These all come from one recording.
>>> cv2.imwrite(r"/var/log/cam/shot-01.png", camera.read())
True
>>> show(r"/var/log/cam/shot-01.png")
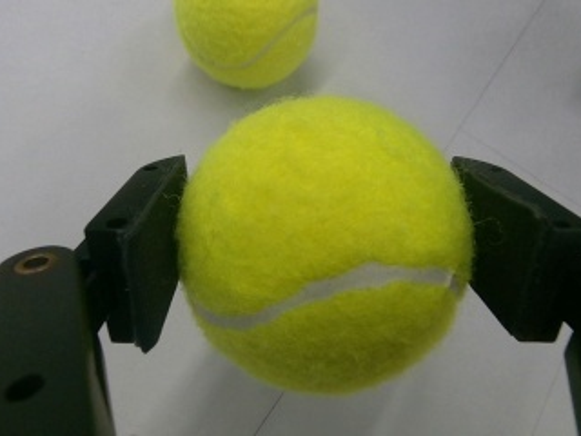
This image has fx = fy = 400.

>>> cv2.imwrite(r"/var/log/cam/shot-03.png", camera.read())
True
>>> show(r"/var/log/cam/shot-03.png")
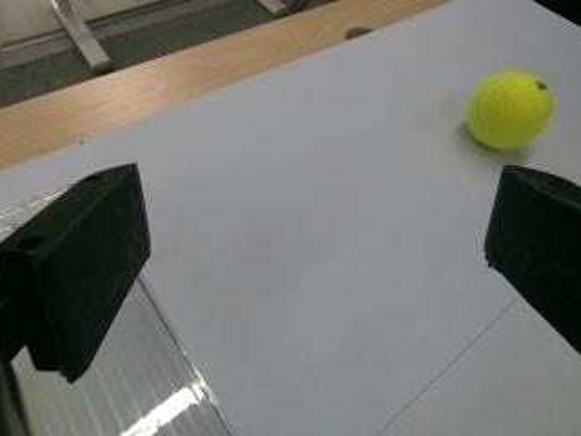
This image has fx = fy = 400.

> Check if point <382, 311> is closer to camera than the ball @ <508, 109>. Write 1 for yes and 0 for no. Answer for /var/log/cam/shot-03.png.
1
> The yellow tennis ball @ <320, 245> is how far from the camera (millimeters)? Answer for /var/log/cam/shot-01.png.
75 mm
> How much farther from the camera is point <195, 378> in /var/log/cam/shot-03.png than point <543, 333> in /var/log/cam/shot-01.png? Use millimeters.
140 mm
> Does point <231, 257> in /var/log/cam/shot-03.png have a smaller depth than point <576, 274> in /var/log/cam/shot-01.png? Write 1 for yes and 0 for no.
0
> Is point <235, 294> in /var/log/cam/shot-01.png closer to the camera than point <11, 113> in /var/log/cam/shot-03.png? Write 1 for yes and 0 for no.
1
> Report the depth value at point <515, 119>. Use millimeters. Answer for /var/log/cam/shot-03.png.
318 mm
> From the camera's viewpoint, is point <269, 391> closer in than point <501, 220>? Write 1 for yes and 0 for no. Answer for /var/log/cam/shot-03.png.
0
